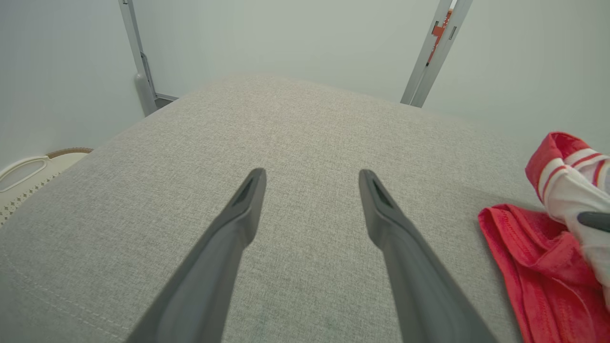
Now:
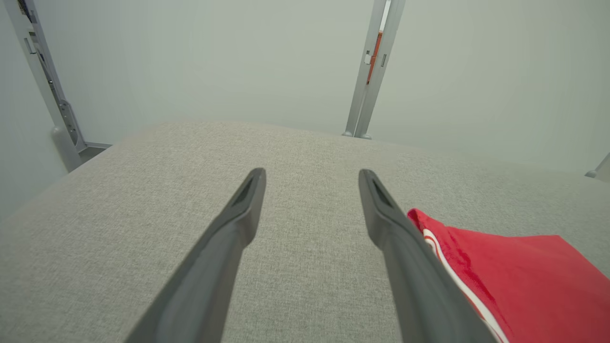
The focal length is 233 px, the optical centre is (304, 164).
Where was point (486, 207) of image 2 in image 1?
hidden
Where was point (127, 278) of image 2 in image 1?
[231, 181]
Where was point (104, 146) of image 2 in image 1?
[171, 99]
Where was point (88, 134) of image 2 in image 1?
[159, 85]
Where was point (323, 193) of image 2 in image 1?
[388, 145]
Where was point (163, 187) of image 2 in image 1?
[249, 122]
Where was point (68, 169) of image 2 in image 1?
[144, 113]
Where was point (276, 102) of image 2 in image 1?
[333, 69]
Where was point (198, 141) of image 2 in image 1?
[272, 90]
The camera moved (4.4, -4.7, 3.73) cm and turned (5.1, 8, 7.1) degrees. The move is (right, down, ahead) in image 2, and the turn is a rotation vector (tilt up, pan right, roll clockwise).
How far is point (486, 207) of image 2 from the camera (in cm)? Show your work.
Same point in image 1: hidden, so can't triangulate
Depth by eye ~ 31.7 cm
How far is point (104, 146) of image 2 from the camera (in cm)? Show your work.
Same point in image 1: (171, 99)
Lens distortion: too large to triangulate
Depth by eye ~ 85.8 cm
